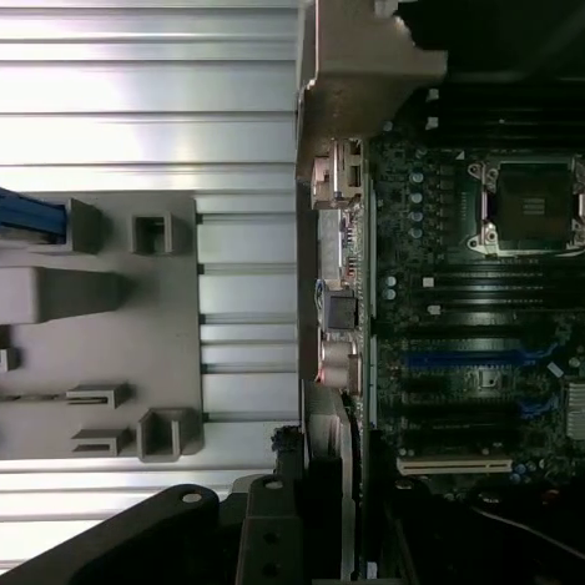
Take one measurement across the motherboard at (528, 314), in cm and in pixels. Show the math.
Real size ≈ 30.2 cm
Edges: (528, 90), (528, 482)
Size in pixels = 482 − 90 = 392 px
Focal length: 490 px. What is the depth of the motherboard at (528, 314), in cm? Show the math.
Distance from the camera = focal length × real size / size in pixels = 490 × 30.2 / 392 = 37.8 cm
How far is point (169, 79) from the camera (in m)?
0.381
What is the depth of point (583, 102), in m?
0.369
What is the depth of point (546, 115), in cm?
36.9
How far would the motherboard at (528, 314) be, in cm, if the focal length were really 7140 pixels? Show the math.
Distance from the camera = focal length × real size / size in pixels = 7140 × 30.2 / 392 = 550.1 cm
